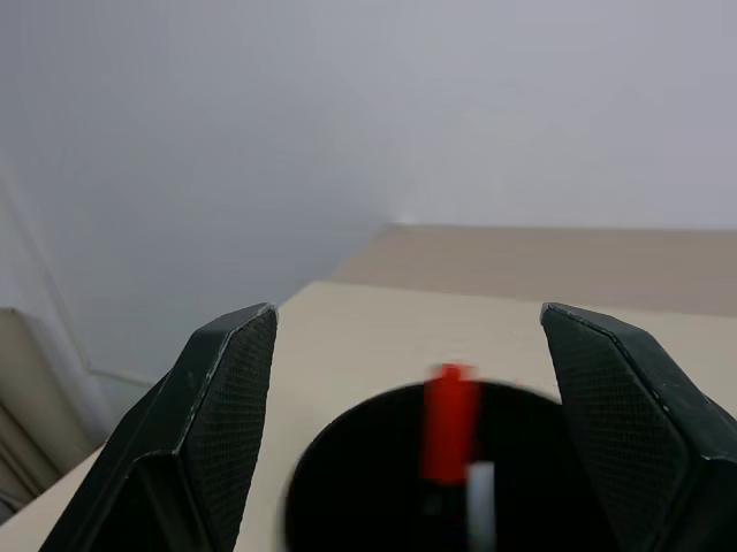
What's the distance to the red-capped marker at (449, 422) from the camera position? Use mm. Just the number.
170

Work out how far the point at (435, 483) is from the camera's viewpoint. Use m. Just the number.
0.172

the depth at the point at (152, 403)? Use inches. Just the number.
2.5

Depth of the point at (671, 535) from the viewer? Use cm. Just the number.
6.1

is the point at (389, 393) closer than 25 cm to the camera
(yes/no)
Yes.

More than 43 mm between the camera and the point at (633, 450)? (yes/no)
Yes.

